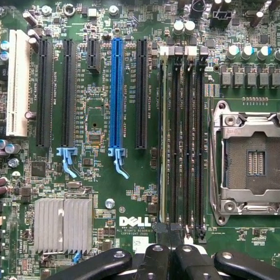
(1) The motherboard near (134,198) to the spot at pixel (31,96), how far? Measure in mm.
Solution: 124 millimeters
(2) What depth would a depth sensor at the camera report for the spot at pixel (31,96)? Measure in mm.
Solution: 204 millimeters
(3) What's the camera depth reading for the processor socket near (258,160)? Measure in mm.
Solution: 184 millimeters
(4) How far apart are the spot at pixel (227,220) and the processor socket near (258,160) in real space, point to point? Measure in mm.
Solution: 56 millimeters
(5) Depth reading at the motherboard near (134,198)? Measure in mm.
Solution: 193 millimeters
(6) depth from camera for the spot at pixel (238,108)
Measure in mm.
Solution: 189 millimeters
